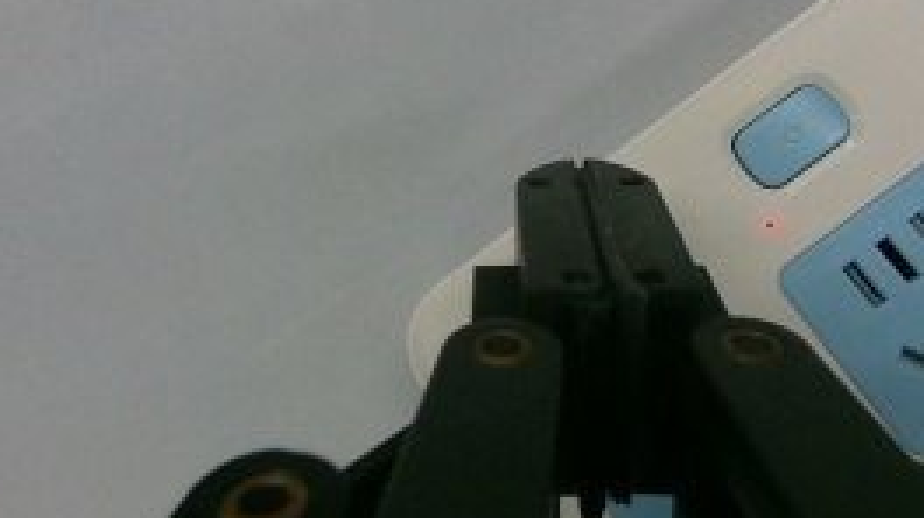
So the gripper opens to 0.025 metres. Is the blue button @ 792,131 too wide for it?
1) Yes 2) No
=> 2
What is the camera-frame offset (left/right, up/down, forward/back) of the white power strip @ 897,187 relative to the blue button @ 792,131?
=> right by 0.015 metres, down by 0.009 metres, back by 0.005 metres
